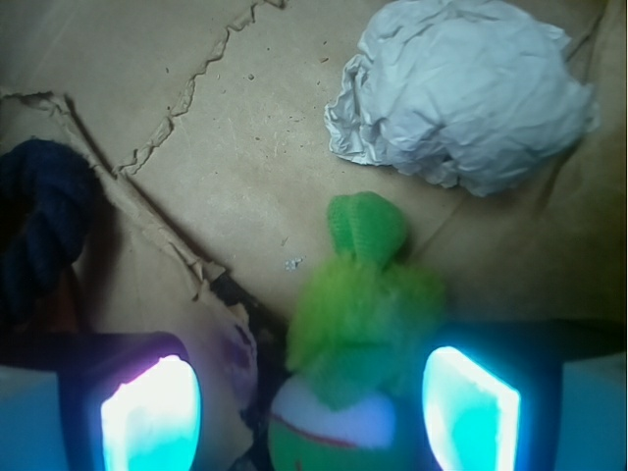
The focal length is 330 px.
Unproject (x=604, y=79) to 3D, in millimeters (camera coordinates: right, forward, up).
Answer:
(89, 82, 47)

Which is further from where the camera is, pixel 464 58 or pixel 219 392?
pixel 219 392

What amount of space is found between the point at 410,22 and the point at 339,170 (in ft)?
0.155

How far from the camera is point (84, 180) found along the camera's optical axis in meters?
0.113

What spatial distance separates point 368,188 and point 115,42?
0.114 meters

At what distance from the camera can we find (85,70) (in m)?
0.122

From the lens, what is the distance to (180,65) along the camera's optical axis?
4.52 inches

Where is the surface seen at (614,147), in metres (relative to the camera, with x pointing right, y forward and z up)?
(0.091, 0.082, 0.027)

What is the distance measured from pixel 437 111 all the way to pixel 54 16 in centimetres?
15.8

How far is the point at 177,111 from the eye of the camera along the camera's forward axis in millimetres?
115

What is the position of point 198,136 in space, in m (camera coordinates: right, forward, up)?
(-0.036, 0.115, 0.037)

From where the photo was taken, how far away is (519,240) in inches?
3.64

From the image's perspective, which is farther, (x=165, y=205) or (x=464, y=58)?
(x=165, y=205)

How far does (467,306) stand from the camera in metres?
0.097

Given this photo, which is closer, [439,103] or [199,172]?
[439,103]

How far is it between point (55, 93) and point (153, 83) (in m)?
0.047

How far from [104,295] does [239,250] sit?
0.063 meters

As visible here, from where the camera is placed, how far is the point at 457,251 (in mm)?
98

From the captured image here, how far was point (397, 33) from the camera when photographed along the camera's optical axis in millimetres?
66

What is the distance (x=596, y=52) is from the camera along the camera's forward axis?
82mm

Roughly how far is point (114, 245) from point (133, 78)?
0.065 metres
